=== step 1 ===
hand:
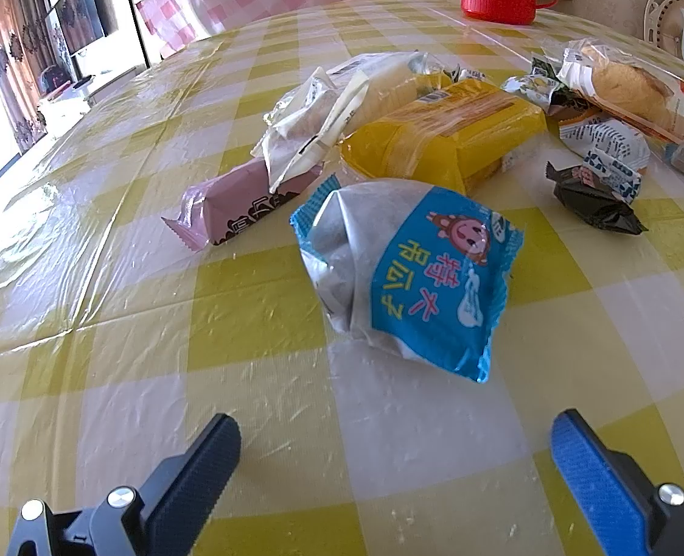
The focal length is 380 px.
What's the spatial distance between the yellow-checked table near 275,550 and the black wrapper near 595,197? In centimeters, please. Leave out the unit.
19.5
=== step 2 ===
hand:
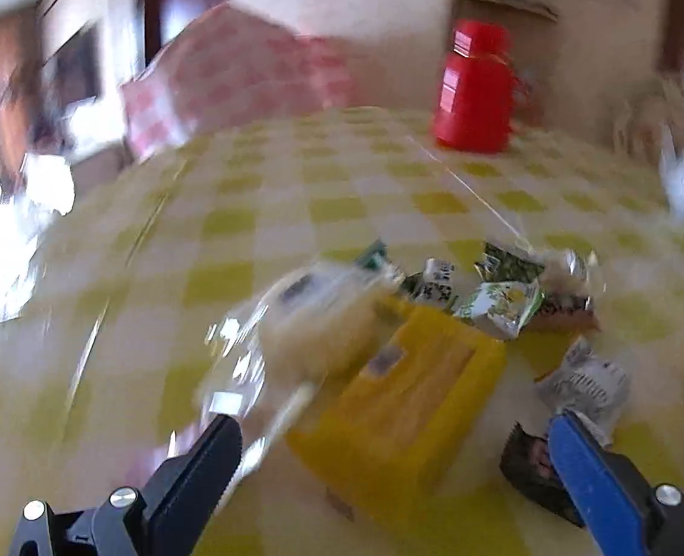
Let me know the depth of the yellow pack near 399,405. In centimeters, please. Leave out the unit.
14.7
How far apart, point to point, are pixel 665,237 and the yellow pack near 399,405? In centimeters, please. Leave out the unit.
47.5
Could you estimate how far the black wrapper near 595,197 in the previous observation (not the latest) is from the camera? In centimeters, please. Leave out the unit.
14.7
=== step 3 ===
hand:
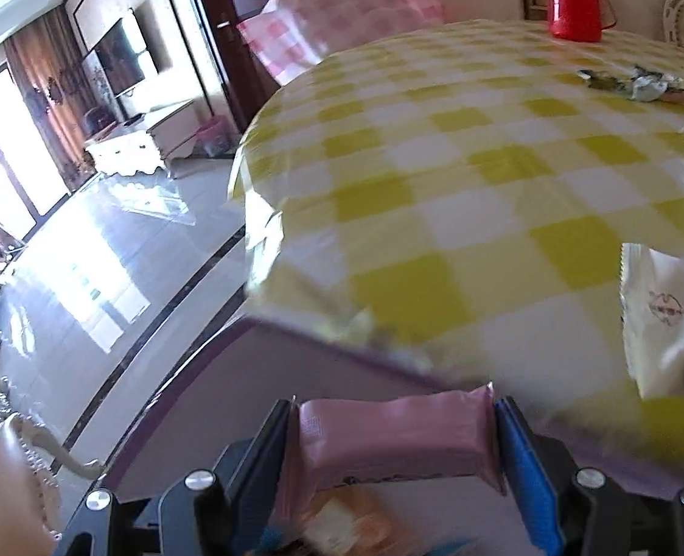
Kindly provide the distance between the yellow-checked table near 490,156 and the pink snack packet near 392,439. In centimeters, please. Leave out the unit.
26.6
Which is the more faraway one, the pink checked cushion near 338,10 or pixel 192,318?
pixel 192,318
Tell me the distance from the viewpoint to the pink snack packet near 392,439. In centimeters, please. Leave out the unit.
9.3
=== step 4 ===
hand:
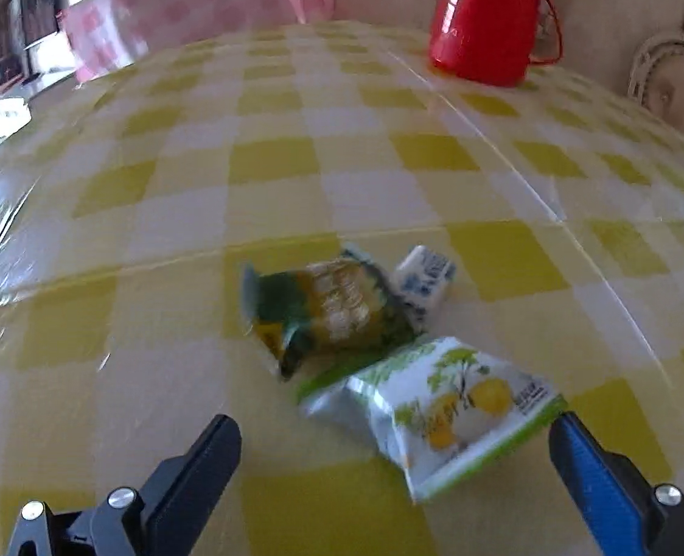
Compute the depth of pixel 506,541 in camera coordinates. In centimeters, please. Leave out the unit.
8.9
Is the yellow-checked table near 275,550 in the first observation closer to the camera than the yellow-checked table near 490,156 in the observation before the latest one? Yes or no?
Yes
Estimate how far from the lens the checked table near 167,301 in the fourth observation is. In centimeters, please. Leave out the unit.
15.3
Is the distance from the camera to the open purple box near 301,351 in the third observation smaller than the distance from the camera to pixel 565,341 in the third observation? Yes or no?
No
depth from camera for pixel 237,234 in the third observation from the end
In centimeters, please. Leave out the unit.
34.7
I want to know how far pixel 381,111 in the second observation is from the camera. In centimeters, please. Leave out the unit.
84.9
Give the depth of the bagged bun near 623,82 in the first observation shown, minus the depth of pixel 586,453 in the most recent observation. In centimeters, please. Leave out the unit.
10.3
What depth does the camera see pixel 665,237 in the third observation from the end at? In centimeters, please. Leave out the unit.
36.4
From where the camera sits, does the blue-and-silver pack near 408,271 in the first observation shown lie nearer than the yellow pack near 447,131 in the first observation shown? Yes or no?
Yes
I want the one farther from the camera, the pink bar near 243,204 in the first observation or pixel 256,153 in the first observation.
pixel 256,153 in the first observation
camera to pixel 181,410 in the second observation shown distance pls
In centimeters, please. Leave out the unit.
18.7
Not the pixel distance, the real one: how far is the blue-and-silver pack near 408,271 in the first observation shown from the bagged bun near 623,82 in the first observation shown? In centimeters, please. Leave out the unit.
22.4
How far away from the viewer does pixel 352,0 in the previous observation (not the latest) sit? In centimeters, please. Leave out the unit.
105.9
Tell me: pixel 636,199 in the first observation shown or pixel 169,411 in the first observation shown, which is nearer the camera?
pixel 169,411 in the first observation shown
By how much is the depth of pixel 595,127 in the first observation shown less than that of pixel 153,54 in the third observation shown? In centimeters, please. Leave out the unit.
231.3
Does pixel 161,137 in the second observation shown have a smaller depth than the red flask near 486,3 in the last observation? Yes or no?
No
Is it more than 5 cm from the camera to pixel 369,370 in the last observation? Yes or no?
Yes
